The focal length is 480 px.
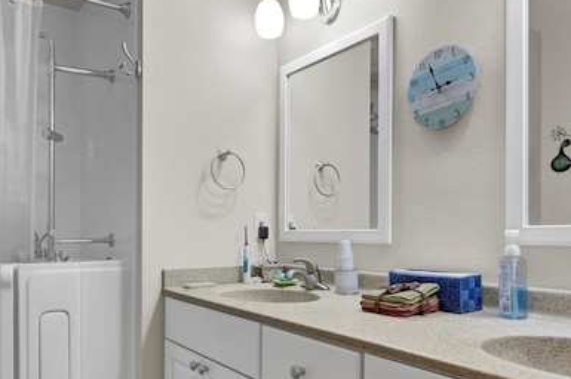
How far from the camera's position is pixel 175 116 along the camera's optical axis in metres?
1.96

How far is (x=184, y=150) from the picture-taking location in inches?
77.6

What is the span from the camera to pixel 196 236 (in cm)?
198

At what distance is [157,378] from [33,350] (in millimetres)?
460

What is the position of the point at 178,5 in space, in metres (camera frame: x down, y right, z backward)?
(-0.74, -0.43, -2.01)

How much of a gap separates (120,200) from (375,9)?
1272 millimetres

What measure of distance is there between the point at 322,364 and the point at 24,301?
1.14 m

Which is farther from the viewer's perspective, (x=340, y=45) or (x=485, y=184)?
(x=340, y=45)

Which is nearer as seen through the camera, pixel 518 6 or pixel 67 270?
pixel 518 6

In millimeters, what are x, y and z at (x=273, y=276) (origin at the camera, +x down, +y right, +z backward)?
(380, -52, -2078)

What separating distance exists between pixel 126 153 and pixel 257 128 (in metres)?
0.58

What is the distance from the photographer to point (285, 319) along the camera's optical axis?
3.92 ft

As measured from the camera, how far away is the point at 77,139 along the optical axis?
2691mm

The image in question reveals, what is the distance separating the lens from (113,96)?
7.25ft

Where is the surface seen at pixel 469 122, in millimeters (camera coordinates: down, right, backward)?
(-200, 556, -1489)

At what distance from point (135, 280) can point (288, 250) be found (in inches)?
26.9

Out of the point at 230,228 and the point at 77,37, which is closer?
the point at 230,228

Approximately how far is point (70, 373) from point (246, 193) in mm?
997

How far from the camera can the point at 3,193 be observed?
175cm

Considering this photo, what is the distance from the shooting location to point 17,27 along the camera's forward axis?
5.95ft

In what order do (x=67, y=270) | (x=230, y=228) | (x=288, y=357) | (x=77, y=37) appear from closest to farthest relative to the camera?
(x=288, y=357), (x=67, y=270), (x=230, y=228), (x=77, y=37)

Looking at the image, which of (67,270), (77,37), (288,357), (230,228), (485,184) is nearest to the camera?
(288,357)

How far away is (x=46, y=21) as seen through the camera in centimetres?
268
